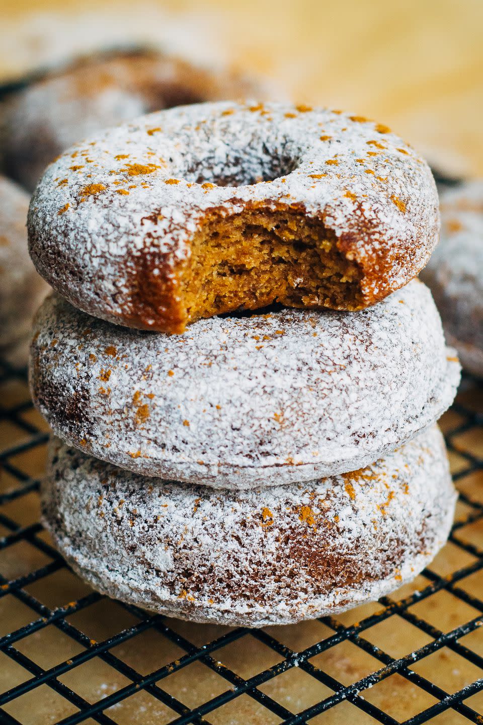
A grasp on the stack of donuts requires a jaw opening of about 3.1 inches.
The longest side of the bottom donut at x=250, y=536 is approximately 3.0 inches.
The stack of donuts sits 8.8 inches from the camera.
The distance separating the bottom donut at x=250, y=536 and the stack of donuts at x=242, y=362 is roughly 1.4 inches.
